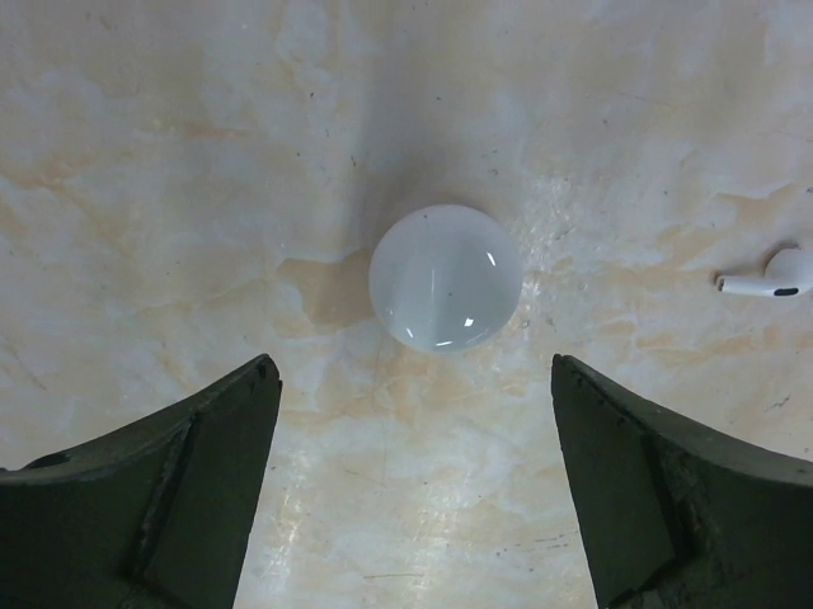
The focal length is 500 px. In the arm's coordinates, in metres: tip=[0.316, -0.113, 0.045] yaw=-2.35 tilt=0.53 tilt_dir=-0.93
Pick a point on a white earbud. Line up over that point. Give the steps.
White earbud: pixel (789, 273)
Going straight down, the gripper lands at: (409, 328)
Gap right in the image ~ 0.133 m
Gap up in the image ~ 0.019 m
Image right, in the arm's axes = (cos(yaw), sin(yaw)) = (cos(-2.35), sin(-2.35)) = (-0.703, -0.711)
Image up, in the arm's axes = (-sin(yaw), cos(yaw)) = (0.711, -0.703)
Move = gap right * image right + gap up * image up = 0.133 * (-0.703, -0.711) + 0.019 * (0.711, -0.703) = (-0.080, -0.108) m
New position = tip + move = (0.316, -0.113) + (-0.080, -0.108) = (0.236, -0.221) m
Length of the move = sqrt((-0.080)**2 + (-0.108)**2) = 0.134 m
Lined up before the move (within 0.02 m)? 0.134 >= 0.02, so no
